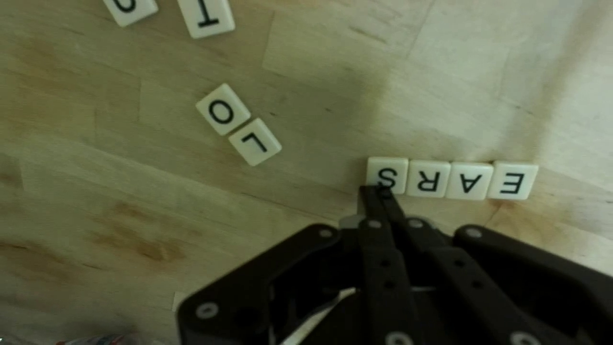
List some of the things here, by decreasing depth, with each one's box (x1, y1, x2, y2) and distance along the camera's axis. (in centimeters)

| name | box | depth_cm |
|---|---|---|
| white letter tile | [366, 157, 409, 194] | 16.8 |
| white letter tile | [229, 118, 282, 166] | 16.5 |
| white letter tile | [407, 160, 451, 198] | 16.5 |
| white letter tile | [445, 162, 494, 200] | 16.3 |
| white letter tile | [488, 161, 539, 200] | 16.0 |
| white letter tile | [196, 83, 251, 136] | 15.8 |

